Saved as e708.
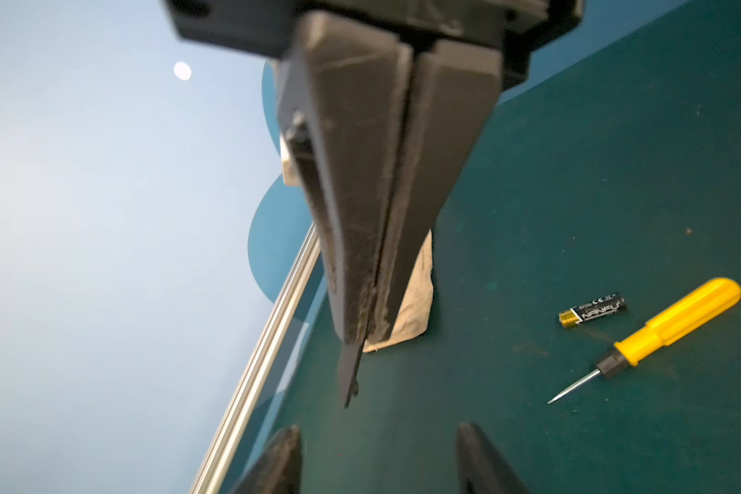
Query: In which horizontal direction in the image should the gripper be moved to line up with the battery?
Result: Right
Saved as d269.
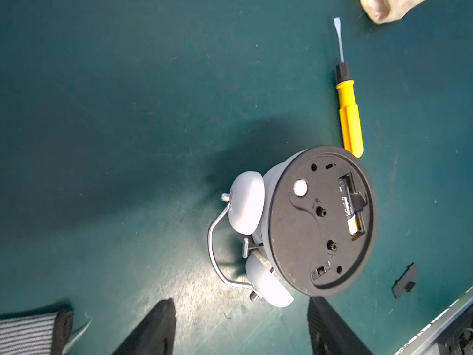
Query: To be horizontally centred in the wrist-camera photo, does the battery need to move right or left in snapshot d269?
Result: Left
